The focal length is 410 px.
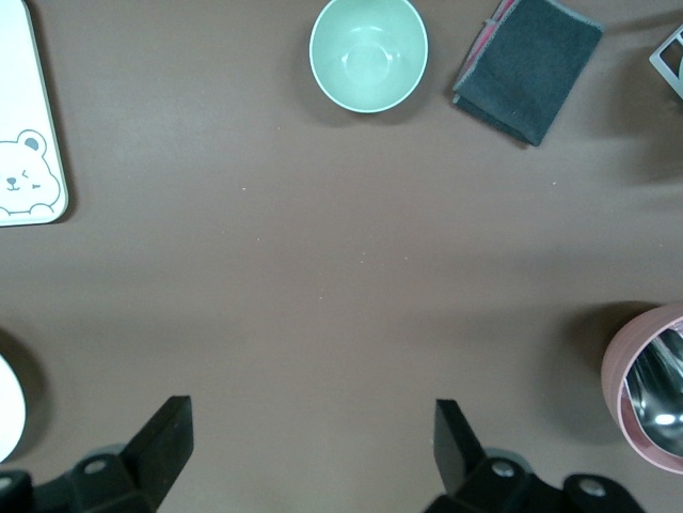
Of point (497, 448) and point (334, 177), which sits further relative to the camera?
point (497, 448)

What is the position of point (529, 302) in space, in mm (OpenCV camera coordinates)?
(233, 56, 515)

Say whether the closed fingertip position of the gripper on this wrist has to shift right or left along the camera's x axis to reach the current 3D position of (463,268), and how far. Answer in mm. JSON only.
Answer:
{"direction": "right", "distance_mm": 158}

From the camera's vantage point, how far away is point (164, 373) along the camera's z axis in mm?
549

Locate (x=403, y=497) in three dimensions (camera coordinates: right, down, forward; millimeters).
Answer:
(84, 335, 575)

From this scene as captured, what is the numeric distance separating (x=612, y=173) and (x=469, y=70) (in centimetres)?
21.2

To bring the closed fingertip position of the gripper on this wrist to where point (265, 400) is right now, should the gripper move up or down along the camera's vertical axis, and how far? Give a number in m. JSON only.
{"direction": "down", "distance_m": 0.130}

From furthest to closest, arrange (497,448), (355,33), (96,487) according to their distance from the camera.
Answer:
(497,448), (355,33), (96,487)

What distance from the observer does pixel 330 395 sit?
0.548m

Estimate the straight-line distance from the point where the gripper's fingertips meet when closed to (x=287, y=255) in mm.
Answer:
360

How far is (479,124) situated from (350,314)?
27.5cm

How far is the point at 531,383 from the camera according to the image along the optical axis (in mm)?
536

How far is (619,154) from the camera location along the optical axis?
0.478 metres

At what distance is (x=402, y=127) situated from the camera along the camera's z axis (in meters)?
0.479

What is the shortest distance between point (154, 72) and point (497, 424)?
0.616 m

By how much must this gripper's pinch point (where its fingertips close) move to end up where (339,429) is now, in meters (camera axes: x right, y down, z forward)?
(0.005, 0.171, 0.394)

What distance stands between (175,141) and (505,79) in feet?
1.256

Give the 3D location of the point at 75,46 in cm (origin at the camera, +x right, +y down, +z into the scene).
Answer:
(-31.1, -24.4, 47.2)

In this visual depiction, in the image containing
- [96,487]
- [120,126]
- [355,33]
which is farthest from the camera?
[120,126]

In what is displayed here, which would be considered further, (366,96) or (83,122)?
(83,122)

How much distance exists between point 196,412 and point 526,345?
0.446 metres

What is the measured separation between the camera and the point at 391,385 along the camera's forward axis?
1.781ft

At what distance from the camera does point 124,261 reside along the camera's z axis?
0.521 m

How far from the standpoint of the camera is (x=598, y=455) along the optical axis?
0.553 metres

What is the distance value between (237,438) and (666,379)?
0.535m

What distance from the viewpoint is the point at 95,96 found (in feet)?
1.582
